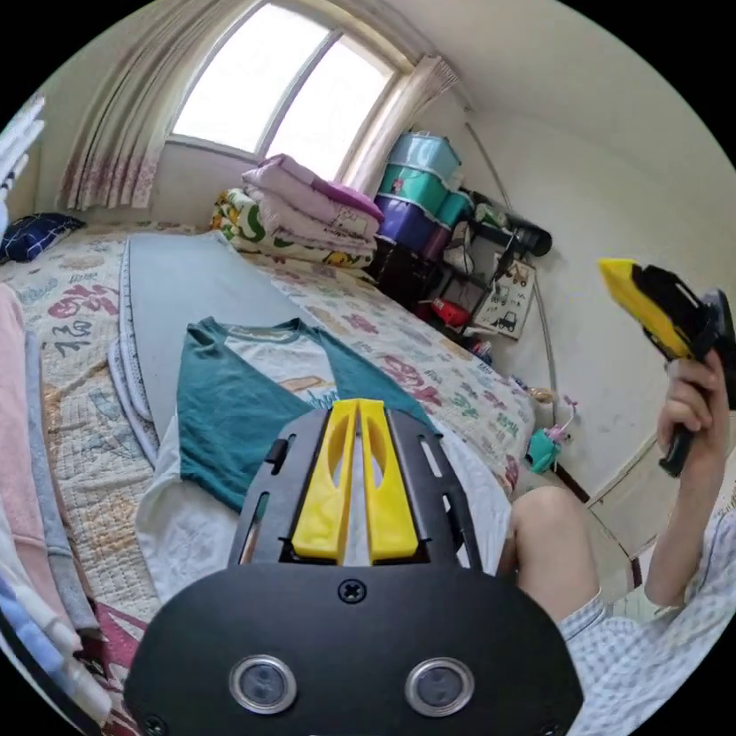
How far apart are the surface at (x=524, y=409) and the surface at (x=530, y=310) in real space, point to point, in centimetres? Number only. 156.7
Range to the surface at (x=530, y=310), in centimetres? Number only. 215.2
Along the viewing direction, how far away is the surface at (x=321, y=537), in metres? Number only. 0.058
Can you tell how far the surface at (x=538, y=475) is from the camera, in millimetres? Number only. 1861
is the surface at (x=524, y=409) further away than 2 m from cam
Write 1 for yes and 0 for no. 0
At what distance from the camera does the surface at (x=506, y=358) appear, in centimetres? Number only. 233.2
